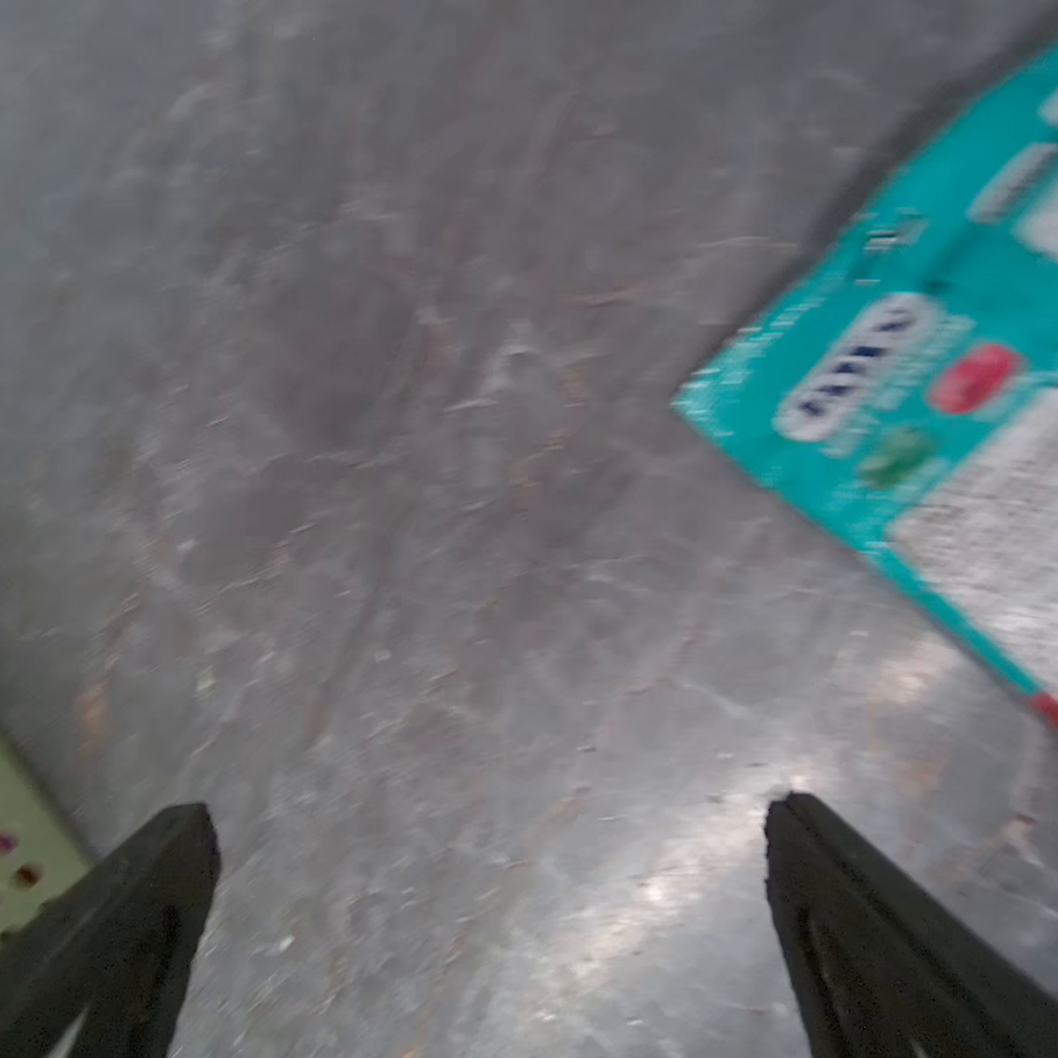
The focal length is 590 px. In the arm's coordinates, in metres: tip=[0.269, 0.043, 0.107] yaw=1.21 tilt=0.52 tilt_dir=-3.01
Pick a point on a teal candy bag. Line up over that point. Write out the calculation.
Teal candy bag: pixel (1038, 391)
Spot straight below the gripper: (570, 680)
Error right in the picture ≈ 0.111 m
Error up in the picture ≈ 0.078 m
Picture right, in the arm's axes = (cos(yaw), sin(yaw)) = (cos(1.21), sin(1.21)) = (0.353, 0.936)
Picture up, in the arm's axes = (-sin(yaw), cos(yaw)) = (-0.936, 0.353)
Move = error right × picture right + error up × picture up = 0.111 × (0.353, 0.936) + 0.078 × (-0.936, 0.353) = (-0.034, 0.131) m
Target = tip + move = (0.269, 0.043) + (-0.034, 0.131) = (0.235, 0.174) m
Length of the move = √((-0.034)² + 0.131²) = 0.135 m
Lined up already (within 0.02 m)? 0.135 ≥ 0.02, so no
